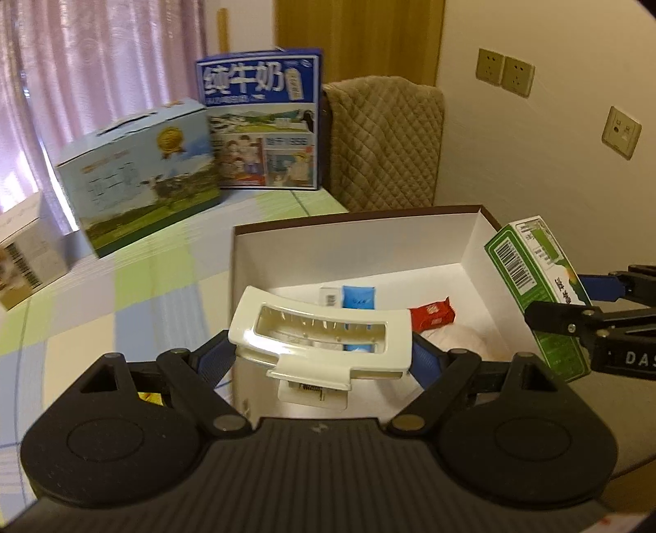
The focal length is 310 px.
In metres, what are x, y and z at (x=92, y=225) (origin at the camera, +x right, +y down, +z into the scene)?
(-0.395, -0.062, 0.422)

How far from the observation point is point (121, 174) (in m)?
0.411

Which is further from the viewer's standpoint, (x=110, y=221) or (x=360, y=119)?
(x=360, y=119)

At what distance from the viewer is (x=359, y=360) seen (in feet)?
0.418

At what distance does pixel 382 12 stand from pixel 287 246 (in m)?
0.632

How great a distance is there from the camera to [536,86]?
502mm

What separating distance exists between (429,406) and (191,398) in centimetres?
6.0

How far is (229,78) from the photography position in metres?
0.451

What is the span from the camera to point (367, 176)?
0.756 m

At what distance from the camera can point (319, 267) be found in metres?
0.417

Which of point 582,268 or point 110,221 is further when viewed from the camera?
point 582,268

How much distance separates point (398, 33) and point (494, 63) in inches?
10.27

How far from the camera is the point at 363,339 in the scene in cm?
14.3

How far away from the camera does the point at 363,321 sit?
0.451ft

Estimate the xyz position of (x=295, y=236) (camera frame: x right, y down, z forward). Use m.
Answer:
(-0.030, -0.030, 0.373)

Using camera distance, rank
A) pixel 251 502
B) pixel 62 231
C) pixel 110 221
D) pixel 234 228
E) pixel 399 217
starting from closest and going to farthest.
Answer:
1. pixel 251 502
2. pixel 234 228
3. pixel 399 217
4. pixel 110 221
5. pixel 62 231

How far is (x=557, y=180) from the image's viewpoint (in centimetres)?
55.8

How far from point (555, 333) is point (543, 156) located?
0.667 metres

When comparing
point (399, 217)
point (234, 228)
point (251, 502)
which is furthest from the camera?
point (399, 217)

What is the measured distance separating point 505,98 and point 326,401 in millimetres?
817

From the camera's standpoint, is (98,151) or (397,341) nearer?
(397,341)

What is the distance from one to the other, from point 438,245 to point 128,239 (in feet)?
1.746

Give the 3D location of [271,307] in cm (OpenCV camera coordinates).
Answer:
(-2.3, 2.2, 14.4)
